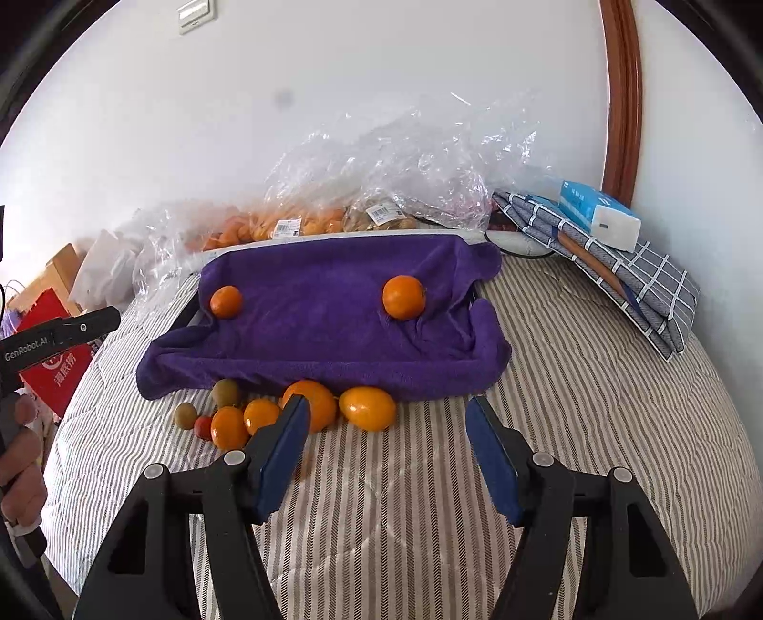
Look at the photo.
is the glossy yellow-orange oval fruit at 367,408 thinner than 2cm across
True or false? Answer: False
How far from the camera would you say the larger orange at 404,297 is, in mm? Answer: 265mm
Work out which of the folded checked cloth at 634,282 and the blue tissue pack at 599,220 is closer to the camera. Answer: The folded checked cloth
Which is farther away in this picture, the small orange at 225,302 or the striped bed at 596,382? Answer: The small orange
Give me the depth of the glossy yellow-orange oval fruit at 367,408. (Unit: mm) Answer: 196mm
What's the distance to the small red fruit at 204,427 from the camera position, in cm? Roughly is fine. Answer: 20cm
